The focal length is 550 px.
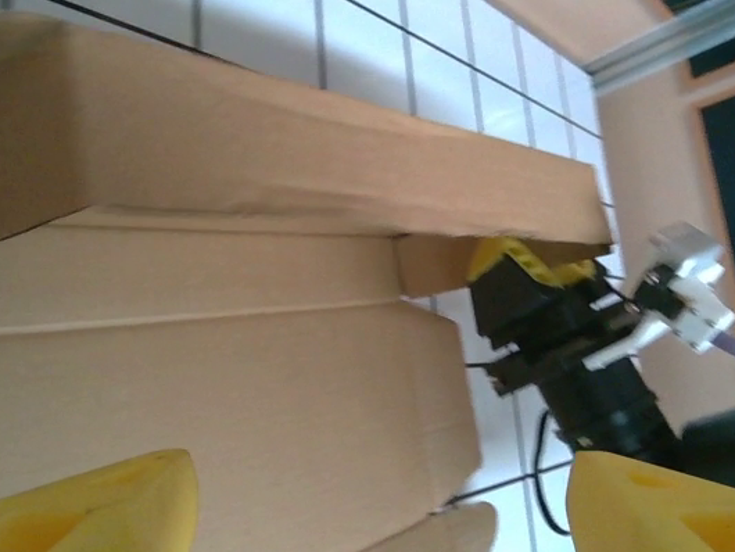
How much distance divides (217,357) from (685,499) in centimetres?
26.7

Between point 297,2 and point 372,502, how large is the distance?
14.13 inches

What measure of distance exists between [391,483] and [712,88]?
691 mm

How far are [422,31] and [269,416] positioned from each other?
0.379 meters

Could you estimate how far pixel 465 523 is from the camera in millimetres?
406

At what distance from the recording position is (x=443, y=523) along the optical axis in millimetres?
389

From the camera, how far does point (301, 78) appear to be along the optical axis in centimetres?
39.4

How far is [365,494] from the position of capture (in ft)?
1.162

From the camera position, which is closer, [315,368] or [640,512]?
[640,512]

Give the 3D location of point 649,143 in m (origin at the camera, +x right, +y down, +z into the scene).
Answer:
(0.403, -0.189, 0.774)

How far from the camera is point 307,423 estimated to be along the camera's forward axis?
1.107 feet

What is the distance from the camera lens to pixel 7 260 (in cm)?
24.8

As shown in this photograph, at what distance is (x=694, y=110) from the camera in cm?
73.8

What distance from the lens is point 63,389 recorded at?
25.2 centimetres

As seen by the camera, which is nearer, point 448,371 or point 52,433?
point 52,433

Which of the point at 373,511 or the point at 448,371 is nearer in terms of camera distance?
the point at 373,511

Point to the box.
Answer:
(279, 178)

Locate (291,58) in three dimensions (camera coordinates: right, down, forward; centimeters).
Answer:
(-5.4, -15.5, 39.1)
